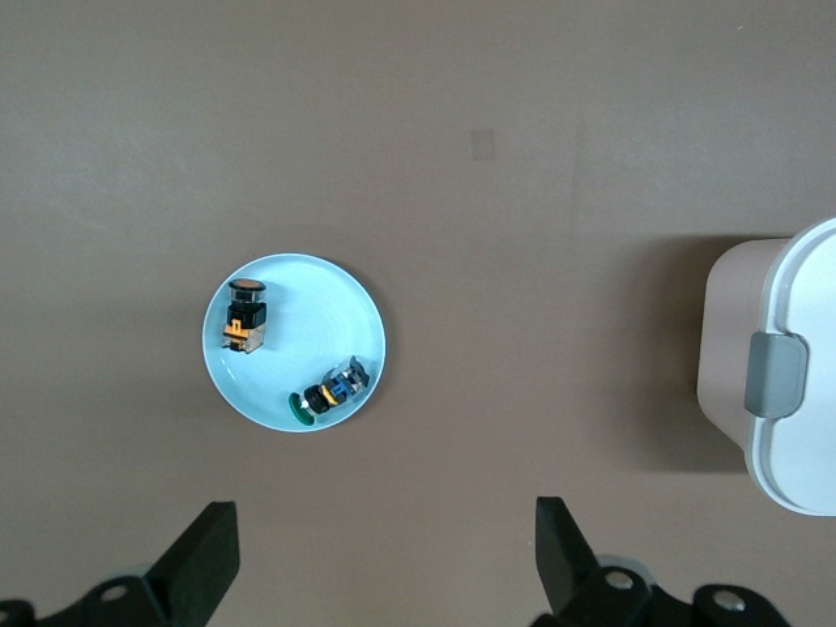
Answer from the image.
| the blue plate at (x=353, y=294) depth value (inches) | 20.1 |
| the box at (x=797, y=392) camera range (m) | 0.370 |
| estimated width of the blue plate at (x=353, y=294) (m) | 0.183 |
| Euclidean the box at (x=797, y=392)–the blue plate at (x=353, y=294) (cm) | 38.2 |
